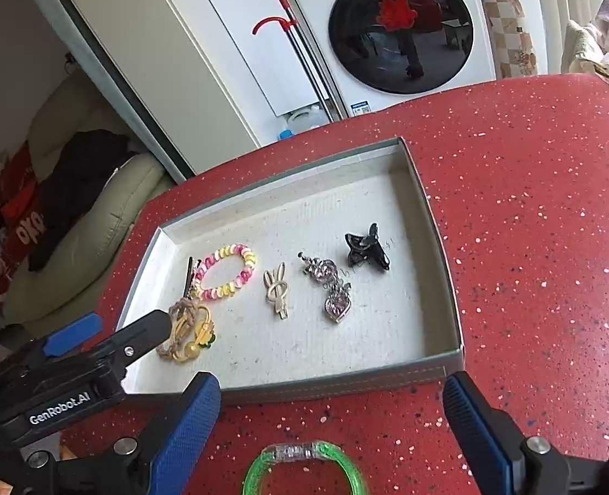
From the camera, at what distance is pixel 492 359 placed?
16.4 centimetres

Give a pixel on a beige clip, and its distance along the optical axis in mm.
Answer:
(277,292), 262 mm

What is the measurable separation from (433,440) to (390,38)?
3.920 ft

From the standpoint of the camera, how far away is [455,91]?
378 mm

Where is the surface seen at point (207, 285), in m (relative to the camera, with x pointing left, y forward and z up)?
(0.094, 0.314, -0.035)

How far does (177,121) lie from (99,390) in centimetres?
101.5

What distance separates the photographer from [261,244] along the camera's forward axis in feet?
1.04

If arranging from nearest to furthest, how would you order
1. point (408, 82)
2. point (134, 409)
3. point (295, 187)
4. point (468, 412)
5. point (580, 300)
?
1. point (468, 412)
2. point (580, 300)
3. point (134, 409)
4. point (295, 187)
5. point (408, 82)

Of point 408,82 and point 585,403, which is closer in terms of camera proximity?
point 585,403

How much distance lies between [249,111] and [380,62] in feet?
1.60

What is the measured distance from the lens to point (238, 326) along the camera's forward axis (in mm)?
261

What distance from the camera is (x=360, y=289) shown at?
0.23 metres

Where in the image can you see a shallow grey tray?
(440, 265)

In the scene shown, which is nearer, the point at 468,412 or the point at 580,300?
the point at 468,412

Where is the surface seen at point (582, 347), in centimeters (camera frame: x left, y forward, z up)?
(-16.1, 13.9, -5.3)

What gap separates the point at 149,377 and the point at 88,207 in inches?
40.80

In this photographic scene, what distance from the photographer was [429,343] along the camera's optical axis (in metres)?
0.18

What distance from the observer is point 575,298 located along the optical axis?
0.16 meters

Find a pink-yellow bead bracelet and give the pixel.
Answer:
(230, 271)

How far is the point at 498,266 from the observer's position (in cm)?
20.1
